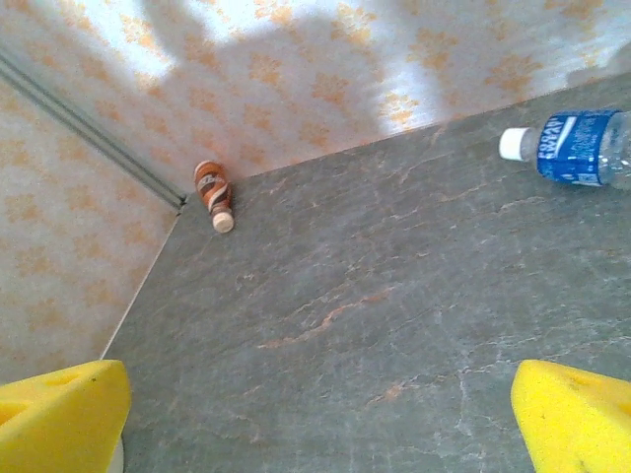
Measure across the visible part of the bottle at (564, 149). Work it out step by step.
Physical size: about 6.0 cm
Edges: (564, 111), (564, 182)
Apparent size = 182 - 111 = 71 px
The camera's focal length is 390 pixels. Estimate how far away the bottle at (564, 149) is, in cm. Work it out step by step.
Depth = focal length * physical size / apparent size = 390 * 6.0 / 71 = 33.0 cm
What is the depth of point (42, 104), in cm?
68.8
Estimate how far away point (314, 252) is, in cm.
50.3
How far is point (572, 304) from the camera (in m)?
0.299
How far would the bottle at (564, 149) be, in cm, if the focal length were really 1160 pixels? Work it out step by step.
Depth = focal length * physical size / apparent size = 1160 * 6.0 / 71 = 98.0 cm
